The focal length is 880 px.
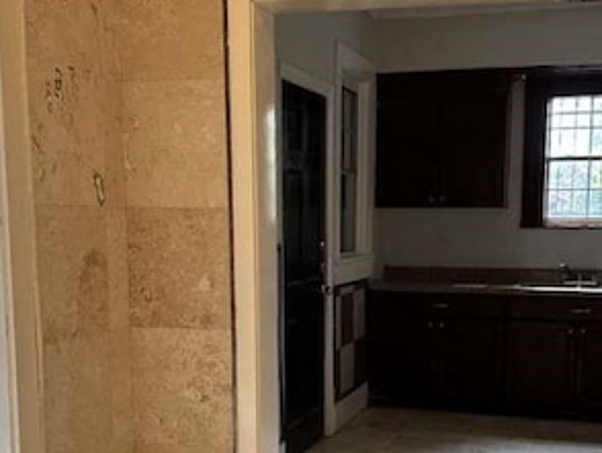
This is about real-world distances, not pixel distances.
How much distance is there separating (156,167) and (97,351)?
649mm

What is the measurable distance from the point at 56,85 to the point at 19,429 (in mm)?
1018

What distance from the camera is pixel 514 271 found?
6.31m

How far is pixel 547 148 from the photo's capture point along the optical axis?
6232mm

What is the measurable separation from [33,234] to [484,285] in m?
4.14

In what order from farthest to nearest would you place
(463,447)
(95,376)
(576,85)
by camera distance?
(576,85) → (463,447) → (95,376)

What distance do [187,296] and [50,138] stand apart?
0.69m

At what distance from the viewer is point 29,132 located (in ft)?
8.44

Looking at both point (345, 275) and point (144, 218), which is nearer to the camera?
point (144, 218)

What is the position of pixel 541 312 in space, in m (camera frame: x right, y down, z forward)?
(1.58, 0.56, 5.68)

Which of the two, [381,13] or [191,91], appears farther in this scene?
[381,13]

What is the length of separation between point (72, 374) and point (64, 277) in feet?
1.00

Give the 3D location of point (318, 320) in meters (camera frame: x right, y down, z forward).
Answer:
(0.11, 0.57, 5.31)

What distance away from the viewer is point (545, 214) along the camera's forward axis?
6.25 m

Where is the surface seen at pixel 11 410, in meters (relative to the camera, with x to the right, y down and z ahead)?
(-0.82, 0.52, 2.49)

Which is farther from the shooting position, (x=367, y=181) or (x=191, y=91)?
(x=367, y=181)

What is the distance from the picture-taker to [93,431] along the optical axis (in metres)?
2.86

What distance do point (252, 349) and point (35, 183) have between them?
34.6 inches

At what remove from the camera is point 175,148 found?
9.89 feet

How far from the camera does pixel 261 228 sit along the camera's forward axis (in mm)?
2970

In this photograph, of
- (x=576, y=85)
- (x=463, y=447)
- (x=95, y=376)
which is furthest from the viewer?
(x=576, y=85)

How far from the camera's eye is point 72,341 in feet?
9.07

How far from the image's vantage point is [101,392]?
2.93 metres
